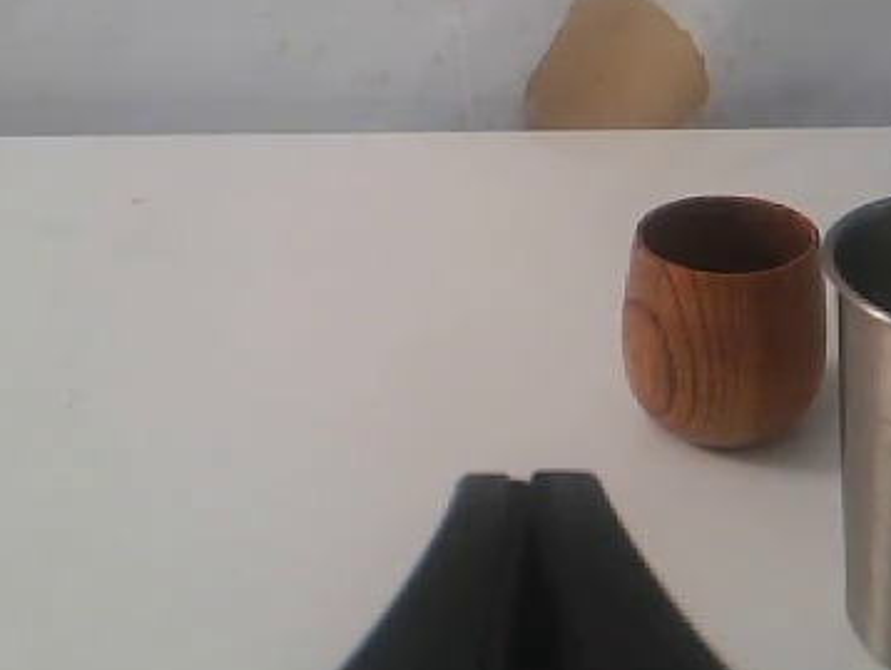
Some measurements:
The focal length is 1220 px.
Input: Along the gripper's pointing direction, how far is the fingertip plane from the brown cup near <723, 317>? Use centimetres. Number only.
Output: 26.7
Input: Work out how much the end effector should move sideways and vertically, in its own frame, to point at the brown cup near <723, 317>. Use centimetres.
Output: right 7.0 and down 10.3
